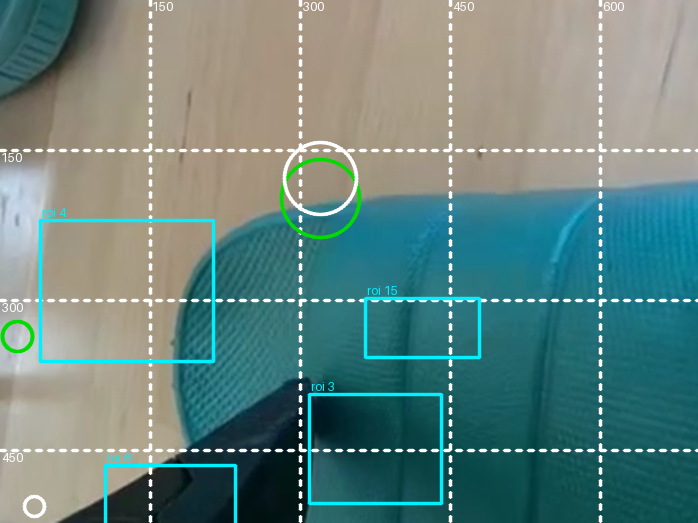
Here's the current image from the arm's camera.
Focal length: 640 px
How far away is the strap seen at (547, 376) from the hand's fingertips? 3.0 centimetres
